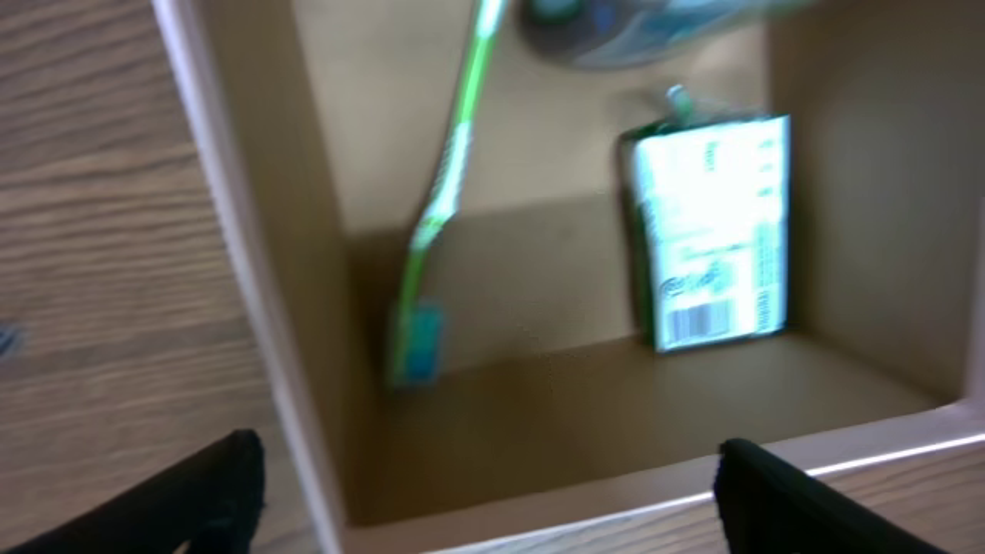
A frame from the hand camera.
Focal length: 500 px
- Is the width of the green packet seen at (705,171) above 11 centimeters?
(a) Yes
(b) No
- b
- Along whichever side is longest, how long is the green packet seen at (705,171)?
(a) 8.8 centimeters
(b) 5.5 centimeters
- a
